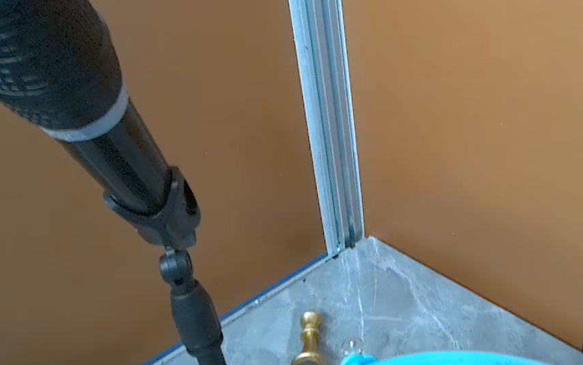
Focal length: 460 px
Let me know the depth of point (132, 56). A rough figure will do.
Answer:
0.46 m.
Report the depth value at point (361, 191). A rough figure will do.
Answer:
0.62 m.
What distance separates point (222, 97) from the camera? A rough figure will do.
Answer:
0.52 m.
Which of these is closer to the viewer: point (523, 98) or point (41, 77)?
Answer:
Point (41, 77).
